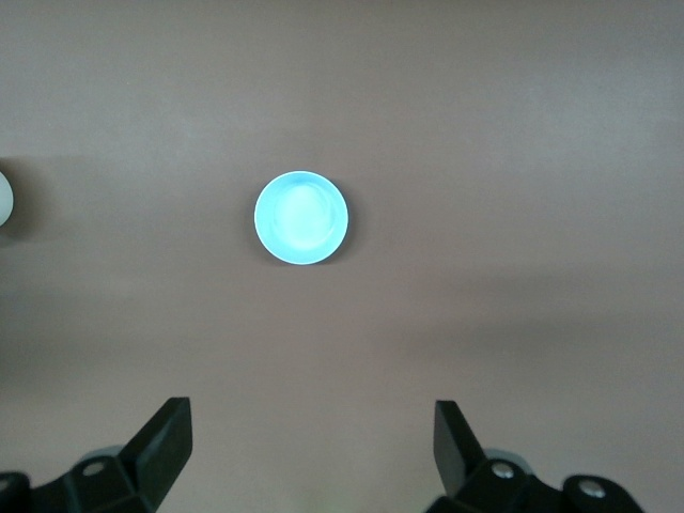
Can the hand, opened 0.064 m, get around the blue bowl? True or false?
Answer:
False.
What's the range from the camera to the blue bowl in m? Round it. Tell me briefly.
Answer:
I'd say 0.57 m.
